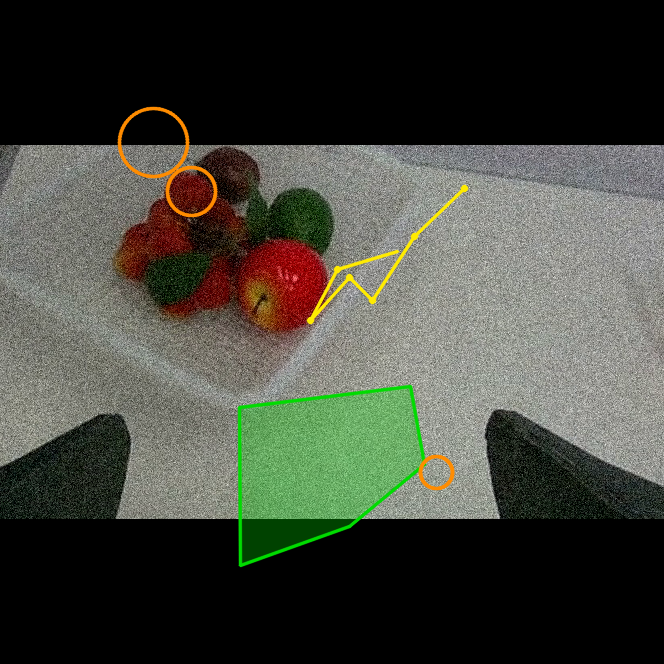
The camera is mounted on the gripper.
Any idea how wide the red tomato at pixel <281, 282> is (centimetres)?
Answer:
8.0 cm
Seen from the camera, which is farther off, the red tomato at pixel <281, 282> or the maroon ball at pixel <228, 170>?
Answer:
The maroon ball
